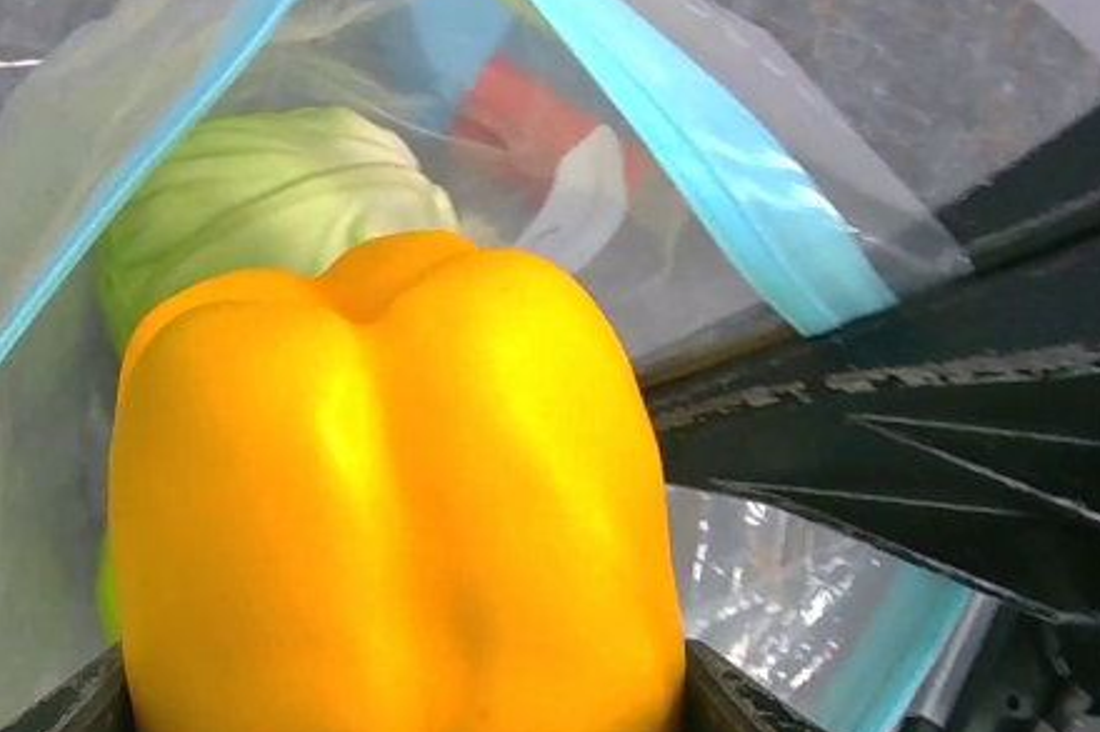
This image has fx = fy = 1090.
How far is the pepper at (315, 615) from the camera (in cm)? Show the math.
Actual size: about 6.0 cm
Edges: (121, 645), (672, 561)
Size in pixels = sqrt((672 - 121)^2 + (645 - 561)^2) = 557 px
Depth = focal length * actual size / size in pixels = 1090 * 6.0 / 557 = 11.7 cm
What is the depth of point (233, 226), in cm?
26.1
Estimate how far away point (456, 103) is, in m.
0.358
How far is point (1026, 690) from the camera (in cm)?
41.1
